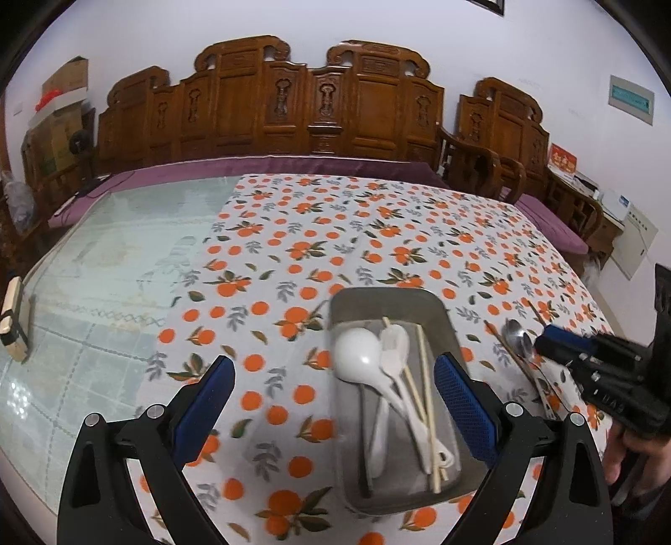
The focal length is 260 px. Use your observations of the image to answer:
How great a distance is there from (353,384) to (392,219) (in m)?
0.343

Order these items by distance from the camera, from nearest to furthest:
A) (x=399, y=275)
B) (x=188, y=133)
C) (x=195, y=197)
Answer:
(x=399, y=275)
(x=195, y=197)
(x=188, y=133)

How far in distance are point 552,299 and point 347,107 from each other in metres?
1.168

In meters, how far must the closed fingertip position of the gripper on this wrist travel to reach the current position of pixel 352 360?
0.105

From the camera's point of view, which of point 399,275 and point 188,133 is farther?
point 188,133

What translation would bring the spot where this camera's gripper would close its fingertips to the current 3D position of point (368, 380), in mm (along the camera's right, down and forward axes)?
(31, 51, 92)

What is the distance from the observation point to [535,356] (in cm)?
26.7

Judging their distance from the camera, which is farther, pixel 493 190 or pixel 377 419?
pixel 493 190

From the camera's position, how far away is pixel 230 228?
16.60 inches

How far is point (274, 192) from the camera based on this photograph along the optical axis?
1.756 ft

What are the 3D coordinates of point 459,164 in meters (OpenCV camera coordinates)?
(0.521, -0.502, 0.901)

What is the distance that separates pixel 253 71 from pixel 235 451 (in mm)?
1442

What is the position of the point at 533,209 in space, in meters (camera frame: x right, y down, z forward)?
(0.968, -0.369, 0.945)

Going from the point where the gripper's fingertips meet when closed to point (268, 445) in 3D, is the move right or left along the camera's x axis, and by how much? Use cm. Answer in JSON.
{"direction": "left", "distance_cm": 5.8}

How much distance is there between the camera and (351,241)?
414mm

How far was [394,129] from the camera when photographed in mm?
1084

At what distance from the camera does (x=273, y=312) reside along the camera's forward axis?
29.7 cm

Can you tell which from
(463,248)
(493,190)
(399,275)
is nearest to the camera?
(399,275)

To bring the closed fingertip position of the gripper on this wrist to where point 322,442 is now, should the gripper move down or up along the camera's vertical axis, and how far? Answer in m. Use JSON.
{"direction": "down", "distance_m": 0.102}

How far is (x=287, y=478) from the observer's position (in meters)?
0.167

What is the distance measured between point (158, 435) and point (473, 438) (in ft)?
0.334

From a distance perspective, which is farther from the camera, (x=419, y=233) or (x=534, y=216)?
(x=534, y=216)

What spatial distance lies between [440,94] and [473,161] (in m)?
0.540

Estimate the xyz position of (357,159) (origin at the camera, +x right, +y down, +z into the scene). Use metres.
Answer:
(0.105, -0.591, 1.103)

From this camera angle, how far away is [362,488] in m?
0.163

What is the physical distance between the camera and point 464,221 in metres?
0.520

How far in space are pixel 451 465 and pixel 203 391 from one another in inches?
8.58
